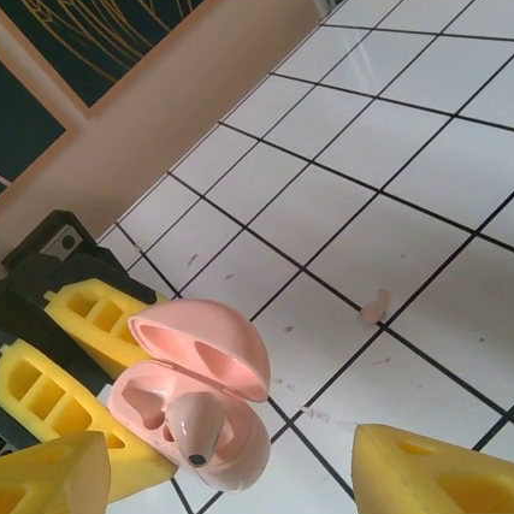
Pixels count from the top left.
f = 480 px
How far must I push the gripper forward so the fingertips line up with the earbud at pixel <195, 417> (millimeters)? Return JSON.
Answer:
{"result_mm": 14}
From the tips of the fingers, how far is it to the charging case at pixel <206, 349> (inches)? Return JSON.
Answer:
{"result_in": 1.2}
